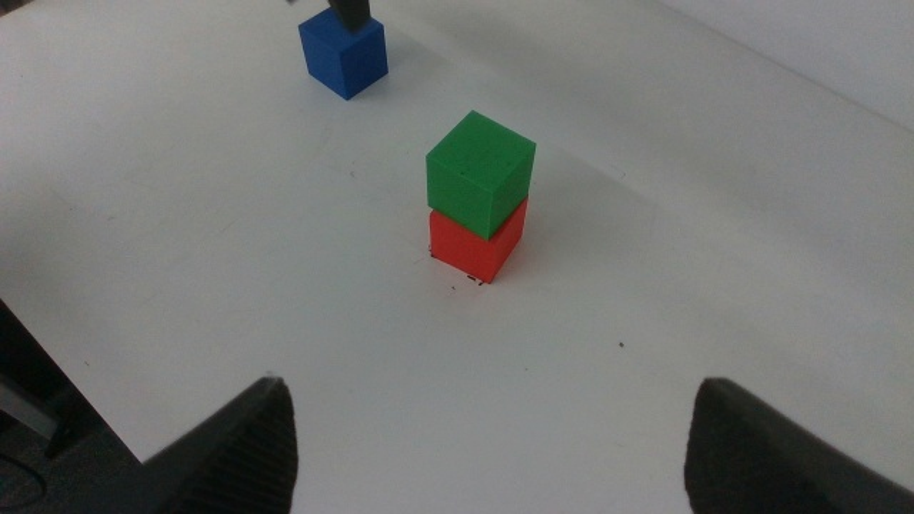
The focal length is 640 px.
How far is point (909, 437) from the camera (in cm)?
41.2
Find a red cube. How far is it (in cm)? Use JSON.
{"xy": [479, 244], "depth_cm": 43.4}
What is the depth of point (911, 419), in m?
0.419
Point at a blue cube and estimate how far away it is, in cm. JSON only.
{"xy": [343, 52], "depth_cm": 51.5}
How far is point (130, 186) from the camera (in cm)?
50.8
